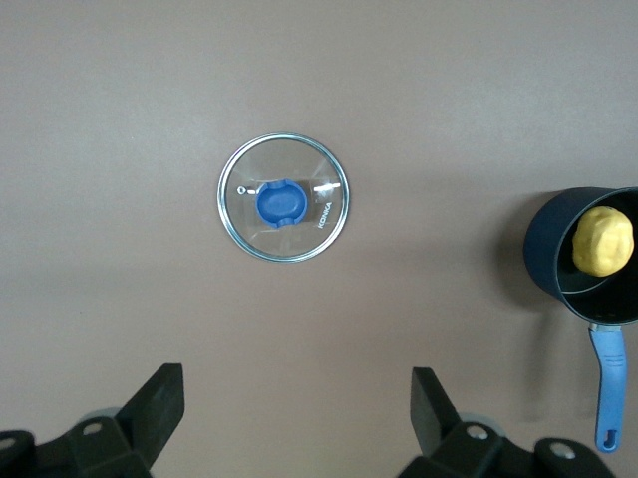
Prompt: What would you say the width of the blue knob at (282, 199) is in cm? Reply in plain English.
Response: Side to side, the width of the blue knob at (282, 199) is about 6.2 centimetres.

Prompt: Guess how far the blue knob at (282, 199) is from the lens. Answer in cm. Reply in plain English.
Response: Relative to the camera, the blue knob at (282, 199) sits at a depth of 46.2 centimetres.

Prompt: Quick one: depth of the blue handle at (608, 341) in cm? Reply in plain English.
Response: By my estimate, the blue handle at (608, 341) is 47.8 centimetres from the camera.

